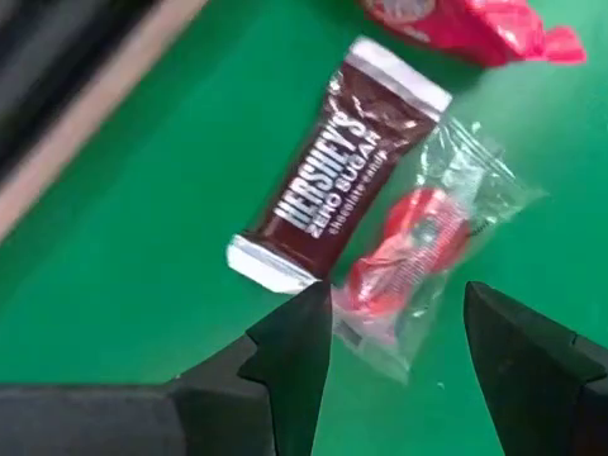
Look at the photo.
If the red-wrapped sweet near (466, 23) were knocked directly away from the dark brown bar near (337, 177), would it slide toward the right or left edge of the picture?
right

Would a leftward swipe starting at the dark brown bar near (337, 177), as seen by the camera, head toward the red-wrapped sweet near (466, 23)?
no

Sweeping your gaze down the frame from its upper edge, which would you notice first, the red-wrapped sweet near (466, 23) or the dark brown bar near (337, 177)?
the red-wrapped sweet

